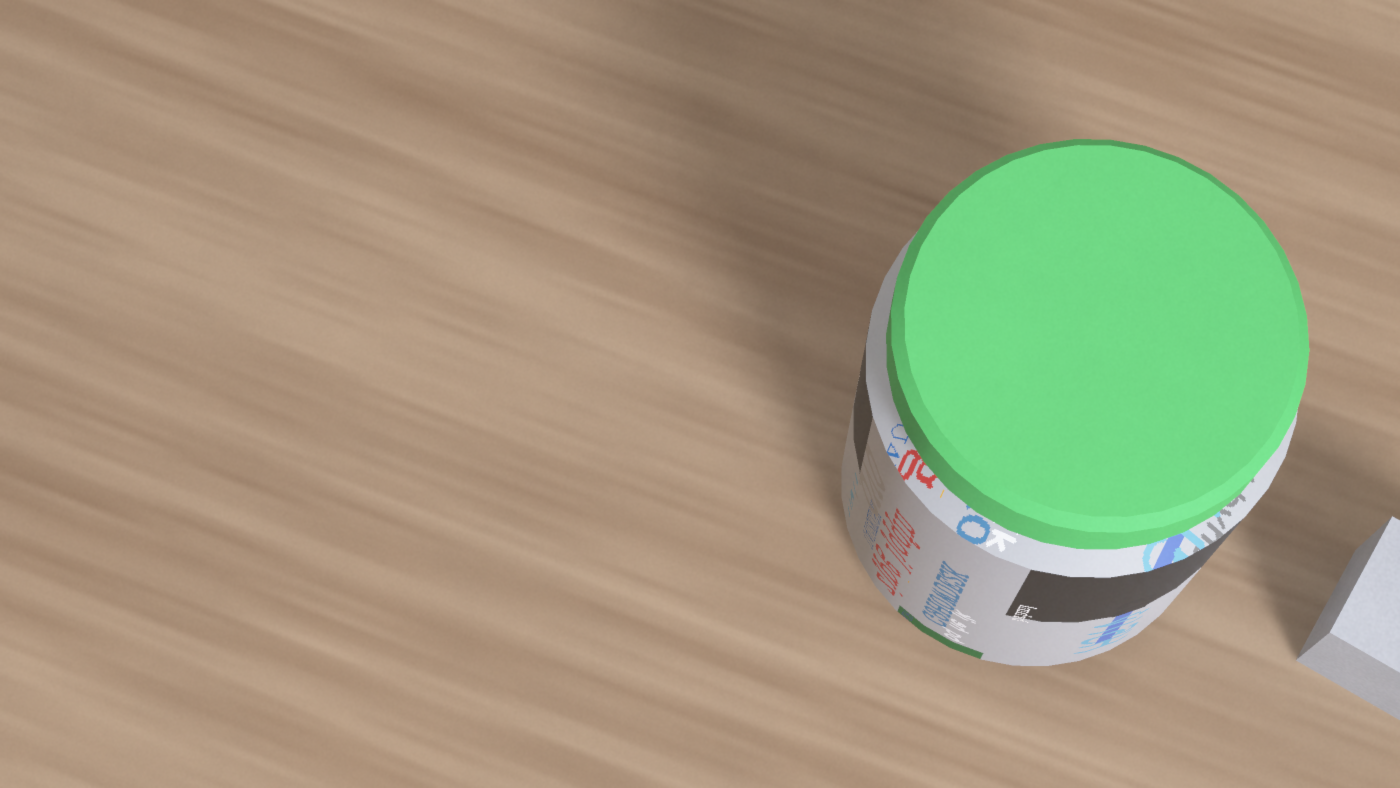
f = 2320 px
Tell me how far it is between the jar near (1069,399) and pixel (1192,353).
About 0.8 inches

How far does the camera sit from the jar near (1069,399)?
About 14.4 inches

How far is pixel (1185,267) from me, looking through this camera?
About 14.7 inches

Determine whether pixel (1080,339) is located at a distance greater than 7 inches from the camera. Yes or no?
Yes

